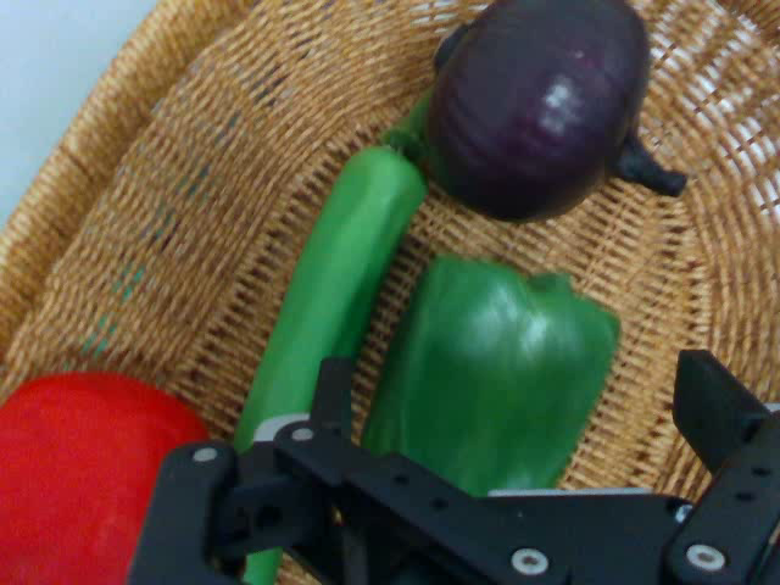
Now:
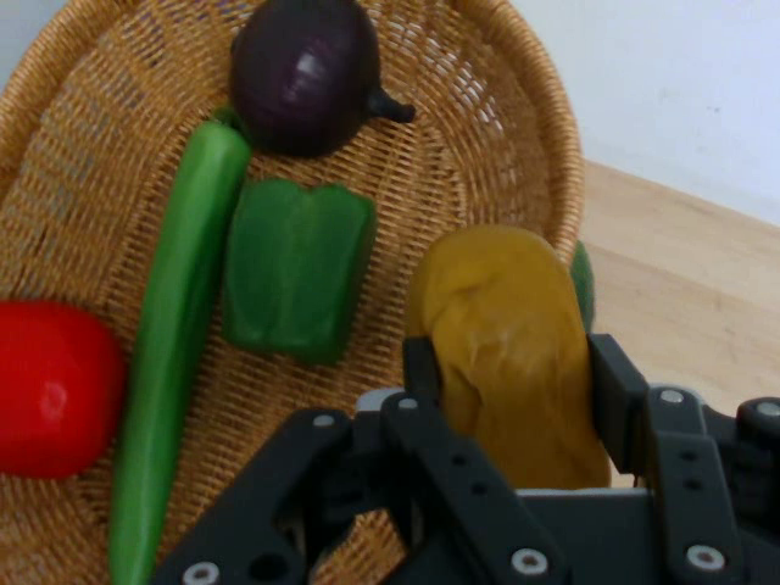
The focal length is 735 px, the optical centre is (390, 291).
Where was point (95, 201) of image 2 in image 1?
[203, 228]
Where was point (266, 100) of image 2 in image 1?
[487, 138]
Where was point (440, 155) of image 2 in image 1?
[681, 238]
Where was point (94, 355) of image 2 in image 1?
hidden
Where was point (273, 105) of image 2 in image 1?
[497, 147]
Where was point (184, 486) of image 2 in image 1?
out of view
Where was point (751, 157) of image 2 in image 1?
out of view
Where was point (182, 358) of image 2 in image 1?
hidden
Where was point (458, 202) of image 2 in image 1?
[698, 311]
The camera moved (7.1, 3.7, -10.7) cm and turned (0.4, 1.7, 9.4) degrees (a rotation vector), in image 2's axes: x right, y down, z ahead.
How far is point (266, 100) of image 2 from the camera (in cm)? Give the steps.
Match in image 1: (487, 138)
Lens distortion: small
Without the rotation = (487, 138) rotated by (-0.4, -1.7, -9.4) degrees = (439, 132)
Disparity in x = 439 - 266 = 173 px
Pixels from centre = 439 - 390 = 49 px
Depth = (focal length · move right - pixels from centre · move ahead) / disparity = (735 · 7.1 - 49 · (-10.7)) / 173 = (5218.5 - (-524.3)) / 173 = 5742.8 / 173 = 33.2 cm
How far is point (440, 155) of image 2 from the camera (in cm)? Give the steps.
Match in image 1: (681, 238)
Lens distortion: small
Without the rotation = (681, 238) rotated by (-0.4, -1.7, -9.4) degrees = (644, 199)
Disparity in x = 644 - 440 = 204 px
Pixels from centre = 644 - 390 = 254 px
Depth = (focal length · move right - pixels from centre · move ahead) / disparity = (735 · 7.1 - 254 · (-10.7)) / 204 = (5218.5 - (-2717.8)) / 204 = 7936.3 / 204 = 38.9 cm
